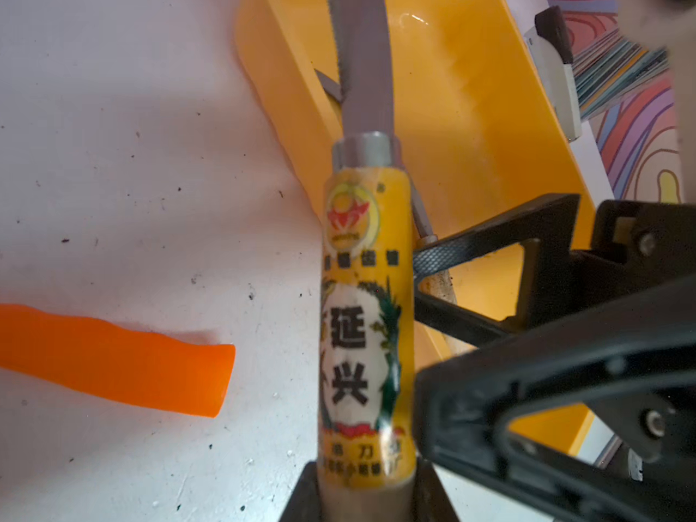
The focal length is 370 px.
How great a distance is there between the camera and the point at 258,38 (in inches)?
8.17

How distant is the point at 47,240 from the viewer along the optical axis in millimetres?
165

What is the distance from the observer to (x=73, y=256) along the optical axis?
0.555 feet

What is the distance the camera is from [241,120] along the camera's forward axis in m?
0.23

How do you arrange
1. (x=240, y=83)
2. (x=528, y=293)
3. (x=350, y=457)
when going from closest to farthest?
(x=350, y=457)
(x=528, y=293)
(x=240, y=83)

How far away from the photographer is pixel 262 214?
0.22m

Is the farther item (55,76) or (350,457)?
(55,76)

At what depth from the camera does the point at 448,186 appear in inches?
12.86

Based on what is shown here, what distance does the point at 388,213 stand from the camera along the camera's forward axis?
0.269 feet

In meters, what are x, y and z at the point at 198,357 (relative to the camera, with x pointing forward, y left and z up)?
(0.170, 0.069, -0.042)

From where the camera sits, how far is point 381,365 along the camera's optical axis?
79mm

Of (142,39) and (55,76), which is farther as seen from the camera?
(142,39)

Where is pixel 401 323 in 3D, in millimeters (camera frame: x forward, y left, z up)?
(82, -12, -13)

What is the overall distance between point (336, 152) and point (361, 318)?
0.04 metres

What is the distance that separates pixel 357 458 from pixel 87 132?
0.19m

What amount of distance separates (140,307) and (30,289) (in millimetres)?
41

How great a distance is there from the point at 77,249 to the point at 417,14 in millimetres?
319
